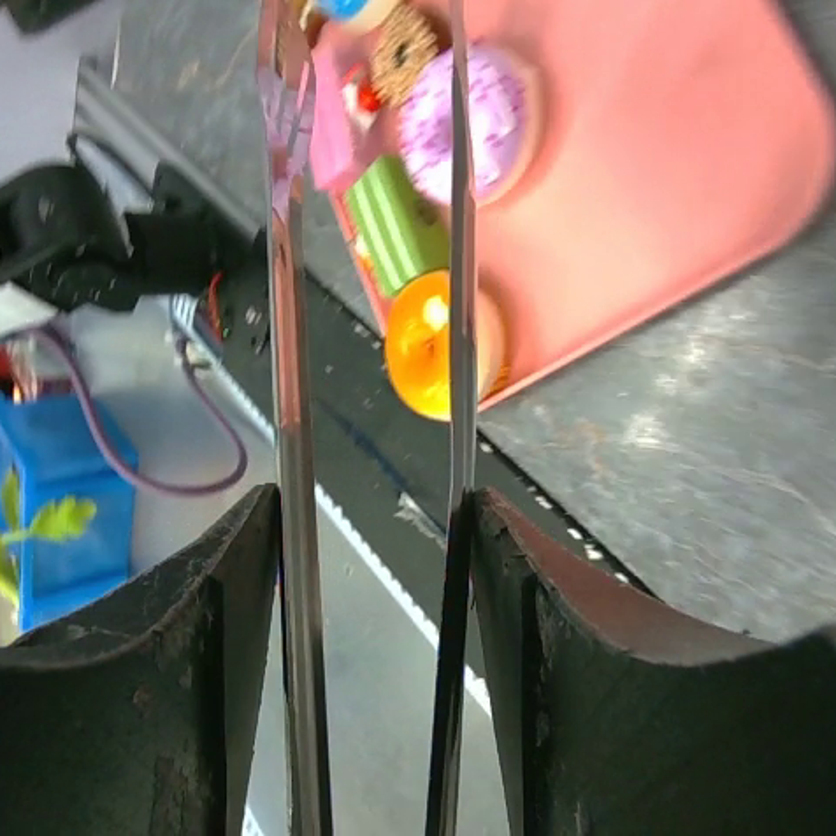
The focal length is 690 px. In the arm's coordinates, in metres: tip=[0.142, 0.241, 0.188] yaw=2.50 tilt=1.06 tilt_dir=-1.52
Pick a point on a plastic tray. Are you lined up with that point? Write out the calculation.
Plastic tray: pixel (691, 143)
Where the gripper would land, going straight down: (715, 412)
Gap right in the picture ≈ -0.012 m
Gap up in the picture ≈ 0.101 m
Picture right, in the arm's axes = (cos(yaw), sin(yaw)) = (cos(2.50), sin(2.50)) = (-0.801, 0.598)
Picture up, in the arm's axes = (-sin(yaw), cos(yaw)) = (-0.598, -0.801)
Move = gap right × picture right + gap up × picture up = -0.012 × (-0.801, 0.598) + 0.101 × (-0.598, -0.801) = (-0.051, -0.088) m
Goal = tip + move = (0.142, 0.241) + (-0.051, -0.088) = (0.091, 0.153) m
Length of the move = √((-0.051)² + (-0.088)²) = 0.102 m
Lined up (within 0.02 m)? 0.102 ≥ 0.02, so no
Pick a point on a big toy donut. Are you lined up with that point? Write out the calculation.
Big toy donut: pixel (503, 85)
Where the gripper would land, going straight down: (715, 412)
Gap right in the picture ≈ -0.079 m
Gap up in the picture ≈ 0.132 m
Picture right, in the arm's axes = (cos(yaw), sin(yaw)) = (cos(2.50), sin(2.50)) = (-0.801, 0.598)
Picture up, in the arm's axes = (-sin(yaw), cos(yaw)) = (-0.598, -0.801)
Move = gap right × picture right + gap up × picture up = -0.079 × (-0.801, 0.598) + 0.132 × (-0.598, -0.801) = (-0.016, -0.153) m
Goal = tip + move = (0.142, 0.241) + (-0.016, -0.153) = (0.126, 0.088) m
Length of the move = √((-0.016)² + (-0.153)²) = 0.154 m
Lined up (within 0.02 m)? 0.154 ≥ 0.02, so no
